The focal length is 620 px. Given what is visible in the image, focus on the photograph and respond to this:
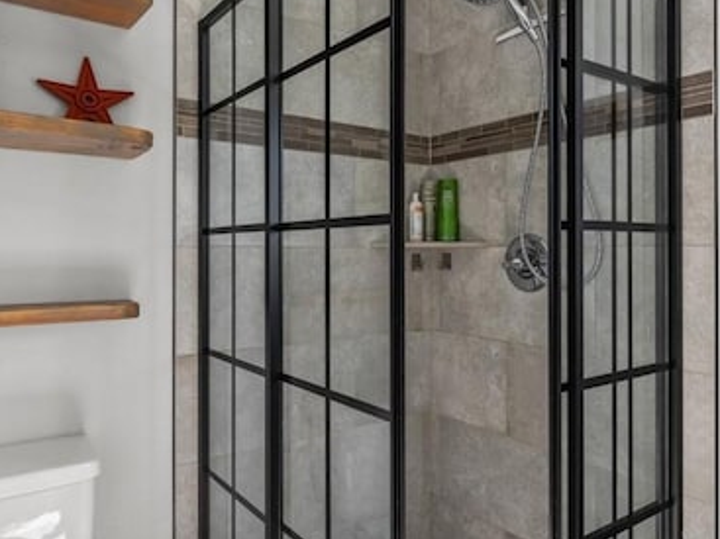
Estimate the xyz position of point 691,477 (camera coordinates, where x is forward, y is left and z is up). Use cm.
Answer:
(153, -79, -49)

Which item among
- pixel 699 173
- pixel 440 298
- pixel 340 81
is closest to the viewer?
pixel 340 81

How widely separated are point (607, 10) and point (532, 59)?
445 mm

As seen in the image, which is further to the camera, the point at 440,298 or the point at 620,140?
the point at 440,298

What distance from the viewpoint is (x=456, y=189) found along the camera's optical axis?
2032 millimetres

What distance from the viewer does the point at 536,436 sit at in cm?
187

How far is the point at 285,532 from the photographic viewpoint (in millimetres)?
1432

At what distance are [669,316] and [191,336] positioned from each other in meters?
1.22

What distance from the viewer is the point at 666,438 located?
153cm

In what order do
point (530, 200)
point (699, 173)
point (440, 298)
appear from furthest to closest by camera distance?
1. point (440, 298)
2. point (530, 200)
3. point (699, 173)

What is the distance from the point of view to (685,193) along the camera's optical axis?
4.92ft

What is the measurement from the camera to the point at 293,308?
1.38 meters

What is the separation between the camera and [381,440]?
113cm

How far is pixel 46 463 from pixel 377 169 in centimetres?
97

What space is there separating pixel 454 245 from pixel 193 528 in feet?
3.56

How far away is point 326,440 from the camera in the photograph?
1.30 metres

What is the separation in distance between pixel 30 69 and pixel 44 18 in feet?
0.44

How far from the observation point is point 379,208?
1.12 metres

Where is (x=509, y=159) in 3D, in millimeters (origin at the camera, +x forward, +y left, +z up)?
(1893, -453, 337)

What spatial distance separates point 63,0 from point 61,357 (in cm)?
85

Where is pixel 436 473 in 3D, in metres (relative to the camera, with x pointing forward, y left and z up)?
(2.23, -0.27, -0.72)

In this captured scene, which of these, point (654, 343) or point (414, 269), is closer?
point (654, 343)
